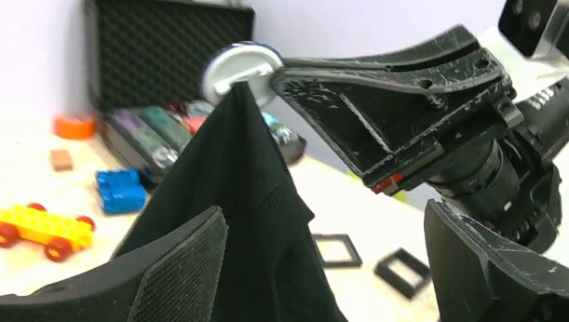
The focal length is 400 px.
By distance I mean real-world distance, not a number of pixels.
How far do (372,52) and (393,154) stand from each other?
24.81 inches

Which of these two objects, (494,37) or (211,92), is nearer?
(211,92)

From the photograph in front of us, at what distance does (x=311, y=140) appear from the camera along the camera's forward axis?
36.85 inches

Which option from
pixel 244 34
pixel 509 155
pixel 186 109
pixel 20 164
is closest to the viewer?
pixel 509 155

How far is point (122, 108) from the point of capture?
76.7 centimetres

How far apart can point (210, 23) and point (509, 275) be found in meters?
0.825

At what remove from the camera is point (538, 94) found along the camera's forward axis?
26.5 centimetres

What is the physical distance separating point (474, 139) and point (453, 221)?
0.393 ft

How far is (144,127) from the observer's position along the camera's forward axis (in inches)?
28.40

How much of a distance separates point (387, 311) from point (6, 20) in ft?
2.243

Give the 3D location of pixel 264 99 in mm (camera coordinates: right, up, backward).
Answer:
(-10, 33, -215)

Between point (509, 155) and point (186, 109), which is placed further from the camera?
point (186, 109)

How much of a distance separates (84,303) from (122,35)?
0.737 m

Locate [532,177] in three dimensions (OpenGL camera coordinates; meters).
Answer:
(0.189, -0.013, -0.287)

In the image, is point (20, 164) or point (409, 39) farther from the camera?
point (409, 39)

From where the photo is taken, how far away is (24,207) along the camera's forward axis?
0.536 meters

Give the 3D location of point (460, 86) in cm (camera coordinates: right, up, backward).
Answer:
(9.3, 4.0, -20.3)

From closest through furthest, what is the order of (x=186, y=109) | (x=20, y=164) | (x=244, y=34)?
(x=20, y=164) → (x=186, y=109) → (x=244, y=34)

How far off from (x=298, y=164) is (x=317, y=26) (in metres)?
0.297

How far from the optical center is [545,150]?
271 mm

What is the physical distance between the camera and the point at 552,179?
0.292 meters

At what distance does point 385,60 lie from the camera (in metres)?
0.226

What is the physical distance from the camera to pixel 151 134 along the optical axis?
705 mm
